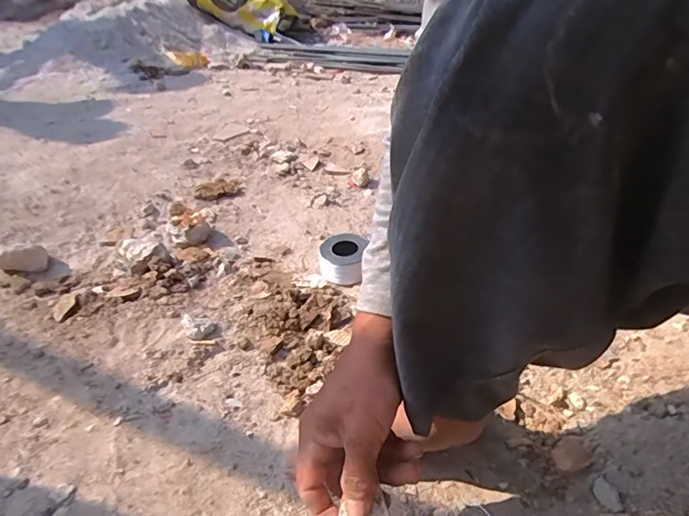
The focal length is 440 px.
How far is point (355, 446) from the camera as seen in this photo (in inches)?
12.39

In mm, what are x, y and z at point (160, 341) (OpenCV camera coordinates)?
(-248, 113, 596)

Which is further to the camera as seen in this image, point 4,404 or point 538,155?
point 4,404

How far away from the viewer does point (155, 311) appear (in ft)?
2.088

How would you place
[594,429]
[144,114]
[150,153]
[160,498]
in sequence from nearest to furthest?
[160,498] < [594,429] < [150,153] < [144,114]

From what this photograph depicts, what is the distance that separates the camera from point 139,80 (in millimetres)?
1468

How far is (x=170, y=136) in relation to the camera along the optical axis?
3.670ft

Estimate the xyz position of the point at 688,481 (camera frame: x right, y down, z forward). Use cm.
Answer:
(34.0, 22.1, 43.7)

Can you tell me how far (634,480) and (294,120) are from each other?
3.462ft

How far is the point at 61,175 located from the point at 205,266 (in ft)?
1.362

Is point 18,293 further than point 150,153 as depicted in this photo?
No

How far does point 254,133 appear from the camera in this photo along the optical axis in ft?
3.766

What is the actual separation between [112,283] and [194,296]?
5.37 inches

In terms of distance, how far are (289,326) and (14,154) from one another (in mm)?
803

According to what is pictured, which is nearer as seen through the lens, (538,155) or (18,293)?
(538,155)

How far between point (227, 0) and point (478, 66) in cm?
210.1

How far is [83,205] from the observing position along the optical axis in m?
0.842

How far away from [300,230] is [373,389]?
0.533 meters

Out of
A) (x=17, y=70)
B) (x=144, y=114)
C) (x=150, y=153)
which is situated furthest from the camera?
(x=17, y=70)

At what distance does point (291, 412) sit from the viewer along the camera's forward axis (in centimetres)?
50.6

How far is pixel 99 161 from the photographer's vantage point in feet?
3.104

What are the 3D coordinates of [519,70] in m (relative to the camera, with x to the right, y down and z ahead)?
(0.058, -0.063, 0.147)

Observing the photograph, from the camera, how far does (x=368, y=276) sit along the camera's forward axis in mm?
359
